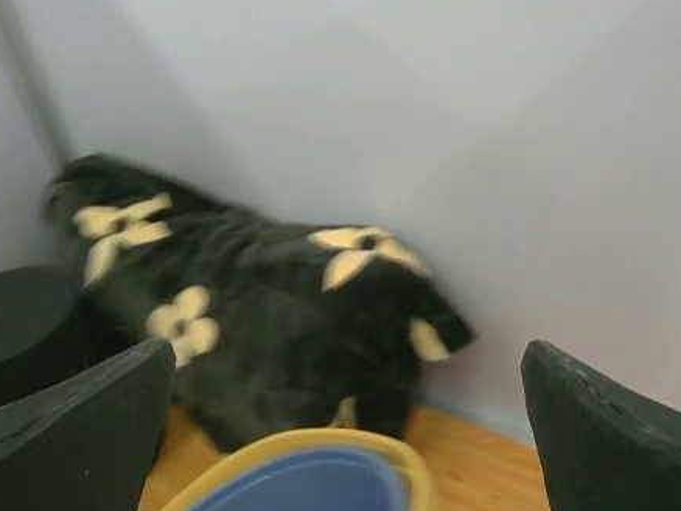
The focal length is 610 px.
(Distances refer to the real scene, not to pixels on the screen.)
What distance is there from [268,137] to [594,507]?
725 mm

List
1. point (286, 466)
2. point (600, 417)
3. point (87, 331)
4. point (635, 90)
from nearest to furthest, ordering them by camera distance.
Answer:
point (600, 417) < point (286, 466) < point (635, 90) < point (87, 331)

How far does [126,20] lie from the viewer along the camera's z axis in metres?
0.81

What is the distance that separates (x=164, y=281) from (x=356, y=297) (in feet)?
0.87

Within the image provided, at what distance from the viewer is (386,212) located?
0.75 metres

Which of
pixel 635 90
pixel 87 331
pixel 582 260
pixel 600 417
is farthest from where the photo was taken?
pixel 87 331

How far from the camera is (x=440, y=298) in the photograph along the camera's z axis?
692mm

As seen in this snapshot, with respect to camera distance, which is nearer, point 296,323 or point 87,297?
point 296,323

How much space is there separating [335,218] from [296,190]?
0.07 meters

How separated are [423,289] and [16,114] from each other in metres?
0.70

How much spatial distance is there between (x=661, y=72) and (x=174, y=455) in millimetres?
765

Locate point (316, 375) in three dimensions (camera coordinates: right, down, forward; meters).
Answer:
(-0.027, 0.136, 0.683)

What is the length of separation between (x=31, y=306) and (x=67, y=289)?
0.04 metres

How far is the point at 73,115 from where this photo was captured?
3.202ft

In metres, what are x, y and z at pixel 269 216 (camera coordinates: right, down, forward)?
(-0.099, -0.054, 0.863)

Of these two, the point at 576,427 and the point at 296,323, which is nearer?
the point at 576,427

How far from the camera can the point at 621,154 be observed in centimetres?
56.0

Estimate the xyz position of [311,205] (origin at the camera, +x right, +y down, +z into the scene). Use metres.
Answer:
(-0.037, -0.066, 0.811)

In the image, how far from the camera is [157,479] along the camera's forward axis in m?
0.83

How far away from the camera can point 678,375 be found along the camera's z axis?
2.129ft

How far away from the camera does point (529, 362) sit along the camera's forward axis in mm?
148

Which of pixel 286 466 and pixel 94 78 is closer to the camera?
pixel 286 466

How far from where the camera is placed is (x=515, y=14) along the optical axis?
1.800 feet
